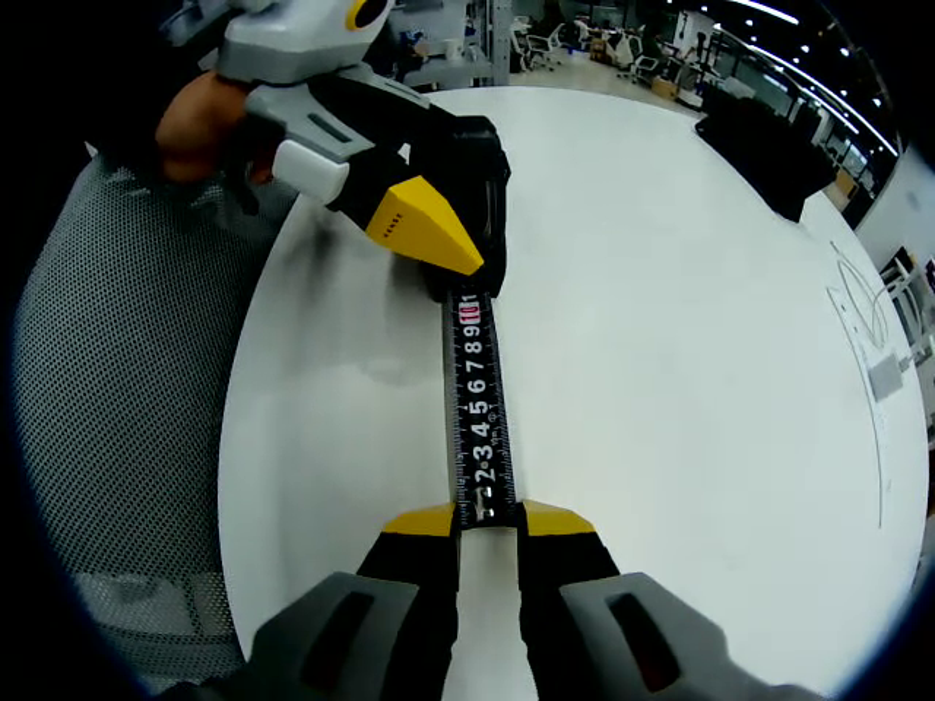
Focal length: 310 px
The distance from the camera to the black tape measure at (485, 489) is 12cm.
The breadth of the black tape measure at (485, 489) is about 2cm.
